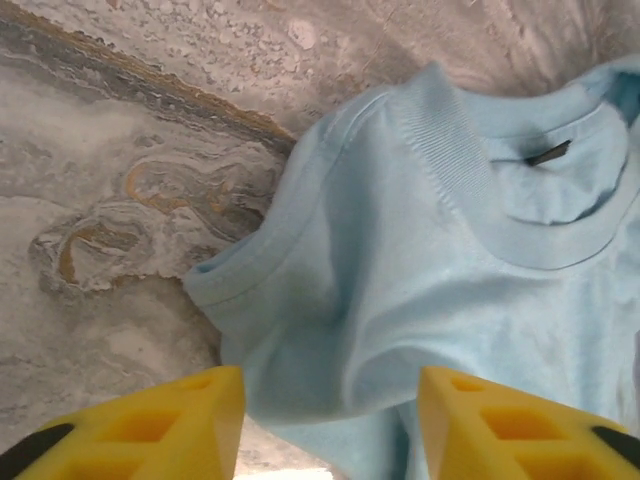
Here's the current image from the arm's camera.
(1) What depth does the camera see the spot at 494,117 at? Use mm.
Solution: 168 mm
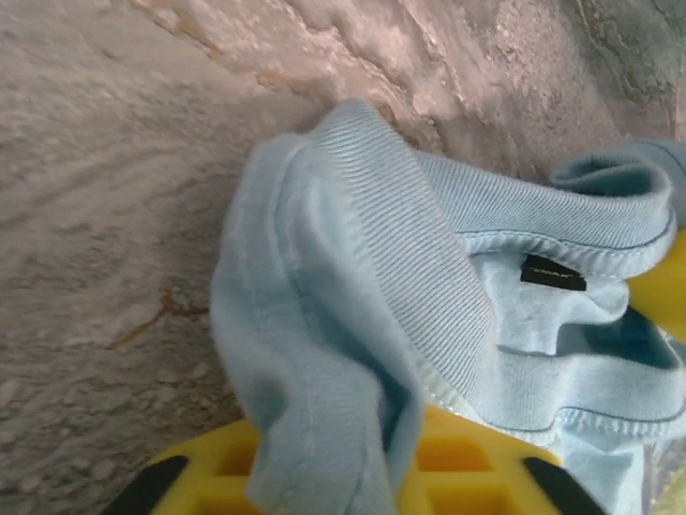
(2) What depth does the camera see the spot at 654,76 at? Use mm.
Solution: 203 mm
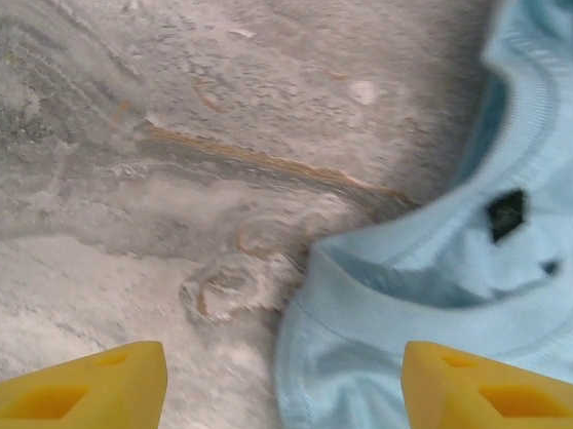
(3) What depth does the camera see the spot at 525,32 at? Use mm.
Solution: 152 mm
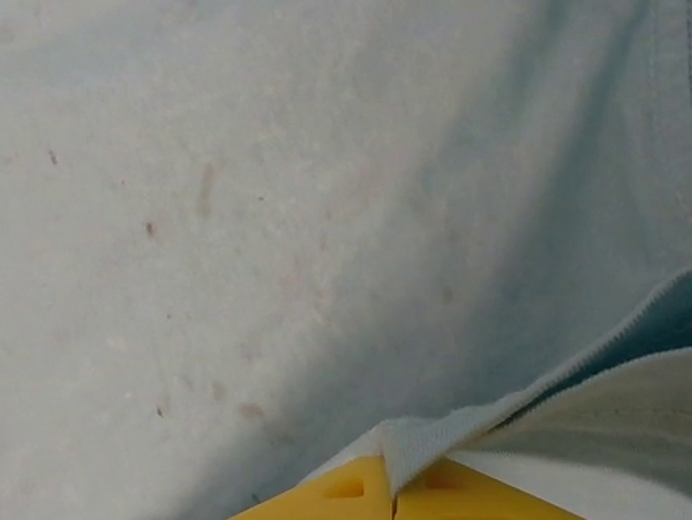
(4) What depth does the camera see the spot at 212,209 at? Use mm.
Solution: 182 mm
